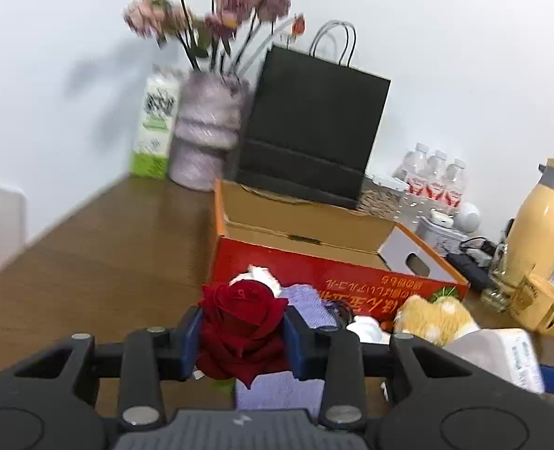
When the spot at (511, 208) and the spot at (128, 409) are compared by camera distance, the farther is the spot at (511, 208).
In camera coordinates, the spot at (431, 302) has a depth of 0.38 m.
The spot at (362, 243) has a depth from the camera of 0.60 m.
